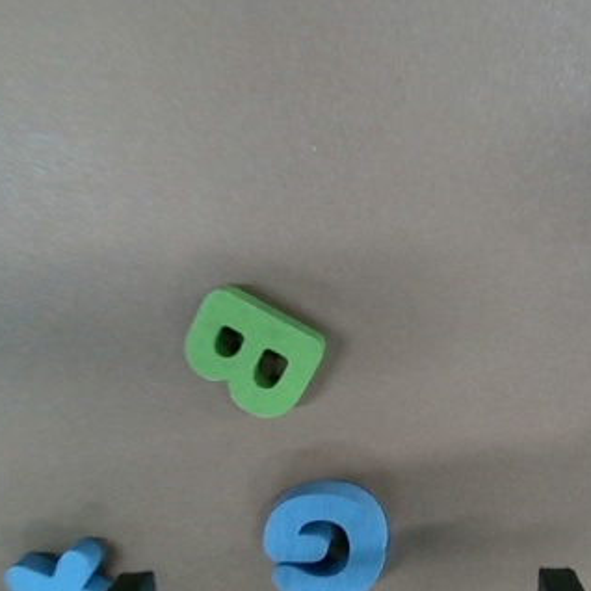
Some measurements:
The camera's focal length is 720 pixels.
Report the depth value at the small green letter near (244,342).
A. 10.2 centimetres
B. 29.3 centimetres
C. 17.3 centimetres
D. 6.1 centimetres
C.
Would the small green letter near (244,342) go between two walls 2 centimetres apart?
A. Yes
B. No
B.
